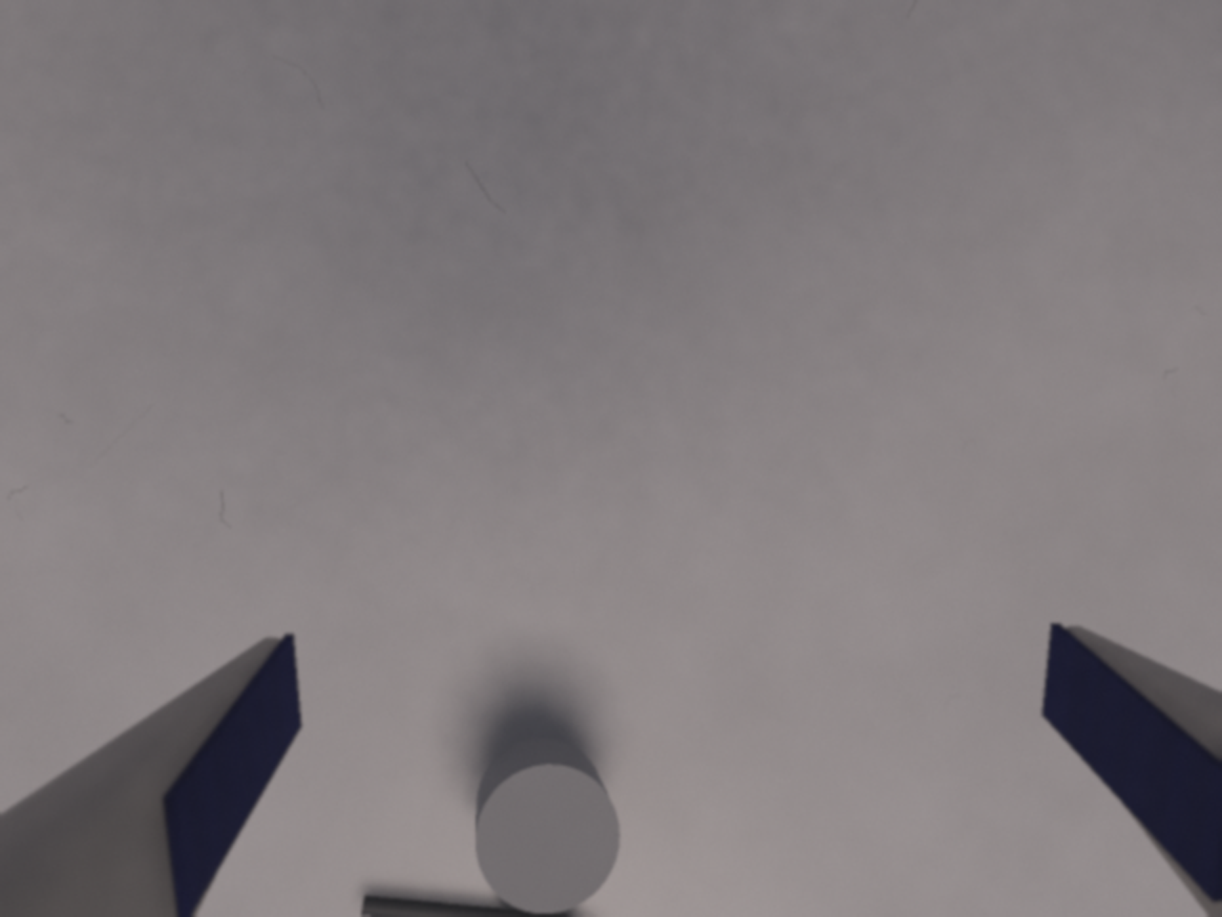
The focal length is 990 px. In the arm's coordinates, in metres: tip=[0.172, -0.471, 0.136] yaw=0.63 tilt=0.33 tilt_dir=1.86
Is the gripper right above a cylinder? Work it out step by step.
Cylinder: pixel (545, 826)
Where the gripper would land: (572, 600)
Offset right in the picture ≈ -0.011 m
Offset up in the picture ≈ -0.053 m
Picture right, in the arm's axes = (cos(yaw), sin(yaw)) = (cos(0.63), sin(0.63)) = (0.808, 0.589)
Picture up, in the arm's axes = (-sin(yaw), cos(yaw)) = (-0.589, 0.808)
Move = offset right * picture right + offset up * picture up = -0.011 * (0.808, 0.589) + (-0.053) * (-0.589, 0.808) = (0.022, -0.049) m
Goal = tip + move = (0.172, -0.471) + (0.022, -0.049) = (0.194, -0.520) m
Length of the move = sqrt(0.022^2 + (-0.049)^2) = 0.054 m
Lined up (within 0.02 m)? 0.054 >= 0.02, so no
